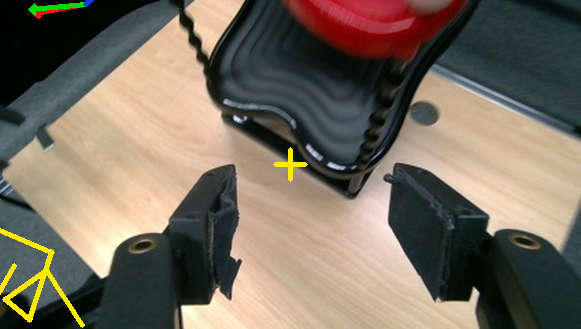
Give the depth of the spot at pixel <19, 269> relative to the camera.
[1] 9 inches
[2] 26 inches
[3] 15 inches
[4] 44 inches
4

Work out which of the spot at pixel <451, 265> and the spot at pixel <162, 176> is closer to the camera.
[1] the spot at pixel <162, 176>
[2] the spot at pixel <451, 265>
2

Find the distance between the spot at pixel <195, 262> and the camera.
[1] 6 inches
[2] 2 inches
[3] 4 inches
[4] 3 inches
4

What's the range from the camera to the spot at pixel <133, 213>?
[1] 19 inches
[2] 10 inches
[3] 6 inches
1

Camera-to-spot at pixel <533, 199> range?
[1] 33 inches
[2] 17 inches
2

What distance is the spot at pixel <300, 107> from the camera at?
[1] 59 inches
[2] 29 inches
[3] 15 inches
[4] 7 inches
3

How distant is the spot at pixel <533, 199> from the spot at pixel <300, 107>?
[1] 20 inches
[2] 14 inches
2

